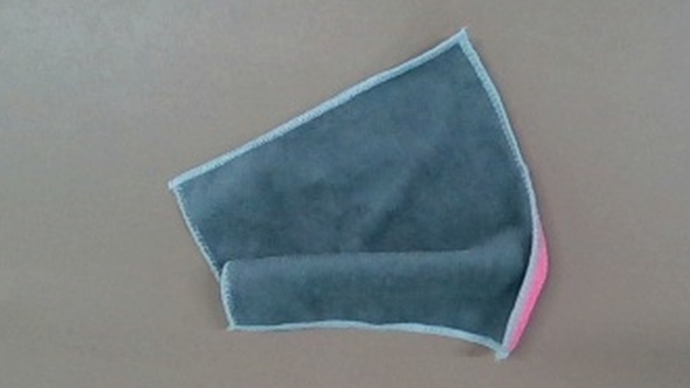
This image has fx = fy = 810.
What's the minimum gripper opening that fits around the towel?
23.9 centimeters

In this picture, how far from the camera is the towel?
57.4 centimeters

